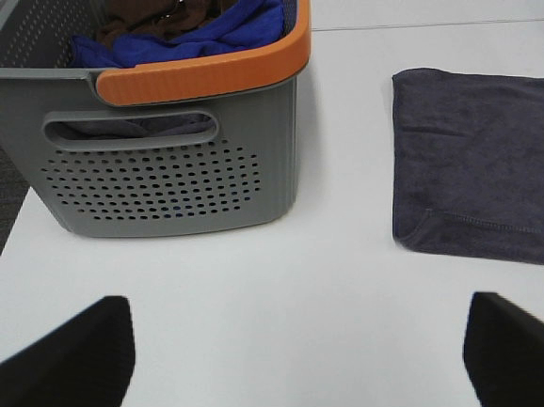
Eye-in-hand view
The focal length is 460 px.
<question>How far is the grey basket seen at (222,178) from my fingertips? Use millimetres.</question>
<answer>276 mm.</answer>
